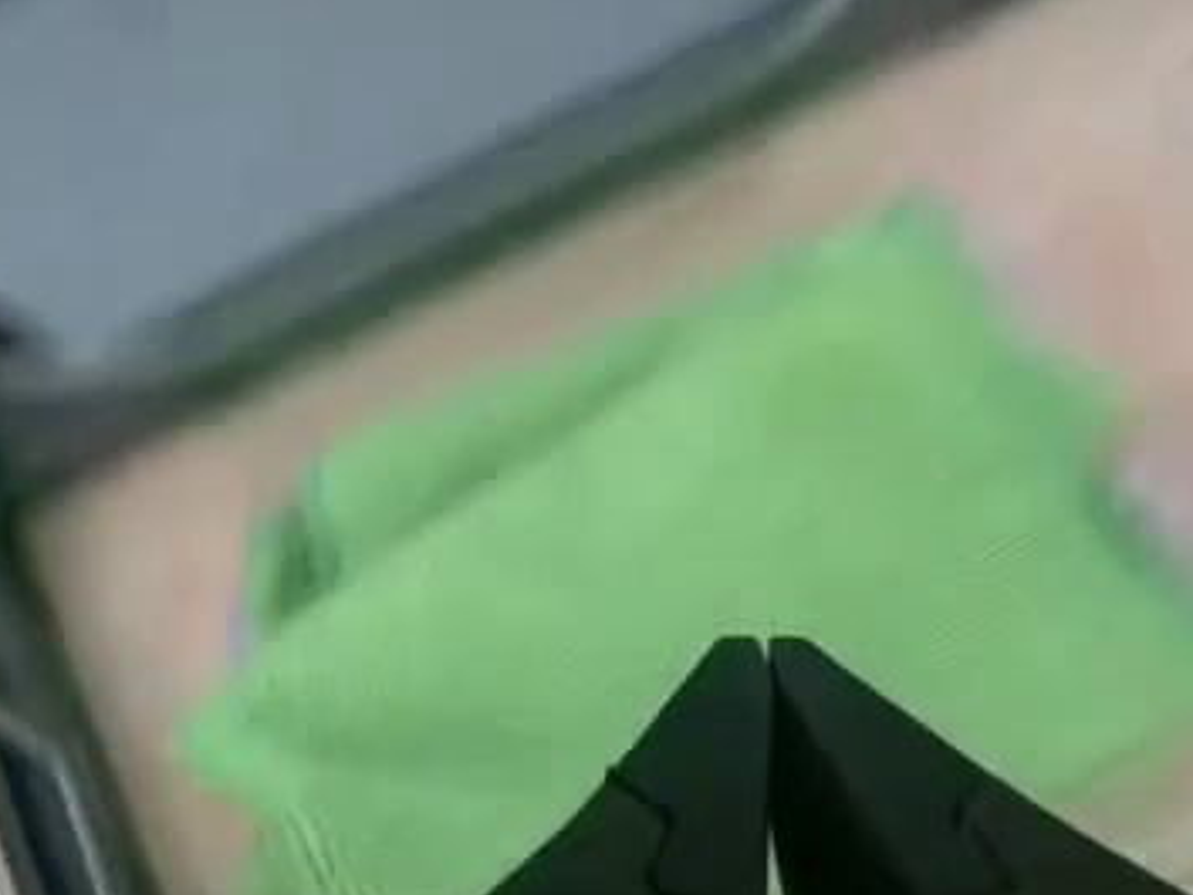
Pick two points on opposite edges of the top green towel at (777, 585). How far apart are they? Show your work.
Real span ≈ 19.8 cm
Edges: (241, 806), (1107, 449)
Apparent span = sqrt((1107 - 241)^2 + (806 - 449)^2) = 937 px
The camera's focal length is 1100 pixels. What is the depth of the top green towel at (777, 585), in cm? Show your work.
Distance from the camera = focal length * real span / apparent span = 1100 * 19.8 / 937 = 23.2 cm
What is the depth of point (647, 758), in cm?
7.8
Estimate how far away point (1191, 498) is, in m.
0.261
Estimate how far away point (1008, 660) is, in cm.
22.2
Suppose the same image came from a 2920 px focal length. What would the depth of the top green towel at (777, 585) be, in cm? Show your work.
Distance from the camera = focal length * real span / apparent span = 2920 * 19.8 / 937 = 61.7 cm
